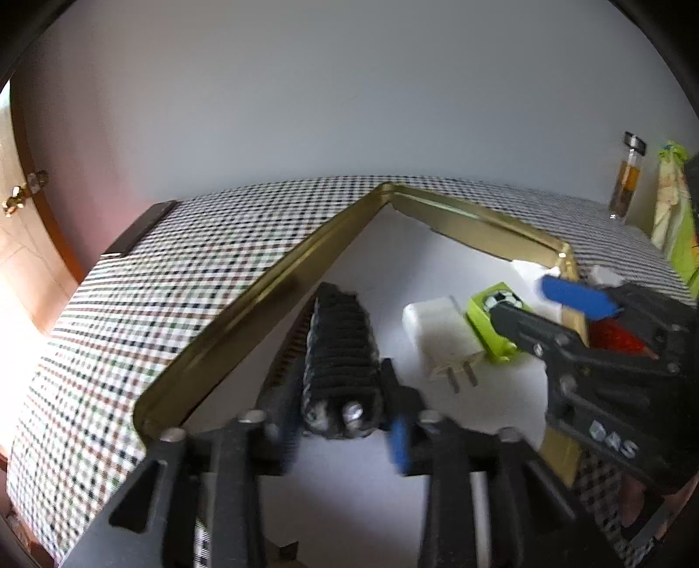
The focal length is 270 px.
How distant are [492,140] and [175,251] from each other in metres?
0.50

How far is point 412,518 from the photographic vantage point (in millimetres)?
91

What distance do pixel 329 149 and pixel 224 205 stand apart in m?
0.18

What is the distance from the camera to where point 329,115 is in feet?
1.09

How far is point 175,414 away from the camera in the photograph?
0.12 m

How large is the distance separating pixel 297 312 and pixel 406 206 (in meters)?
0.15

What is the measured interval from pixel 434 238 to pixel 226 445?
0.772ft

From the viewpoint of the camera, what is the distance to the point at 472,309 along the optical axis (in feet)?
0.47

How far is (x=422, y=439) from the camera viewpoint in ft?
0.22

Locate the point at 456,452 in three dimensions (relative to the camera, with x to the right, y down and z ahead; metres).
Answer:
(0.031, 0.042, 0.058)

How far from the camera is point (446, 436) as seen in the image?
0.07 meters

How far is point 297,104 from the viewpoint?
0.32 meters

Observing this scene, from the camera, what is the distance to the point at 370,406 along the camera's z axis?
0.250 ft

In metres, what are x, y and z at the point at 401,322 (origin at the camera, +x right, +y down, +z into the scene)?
(0.040, 0.017, 0.176)

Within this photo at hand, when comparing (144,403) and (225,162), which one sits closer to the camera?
(144,403)

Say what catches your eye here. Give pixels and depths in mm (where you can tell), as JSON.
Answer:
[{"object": "gold tray", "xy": [245, 306], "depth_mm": 147}, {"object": "brick", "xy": [489, 319], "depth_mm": 133}, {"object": "black ribbed hair clip", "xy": [341, 345], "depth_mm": 97}, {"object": "bottle", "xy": [629, 175]}]

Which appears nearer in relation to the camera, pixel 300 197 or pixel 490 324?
pixel 490 324

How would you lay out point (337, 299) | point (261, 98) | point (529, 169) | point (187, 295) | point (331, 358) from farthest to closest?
point (529, 169) > point (261, 98) > point (187, 295) > point (337, 299) > point (331, 358)
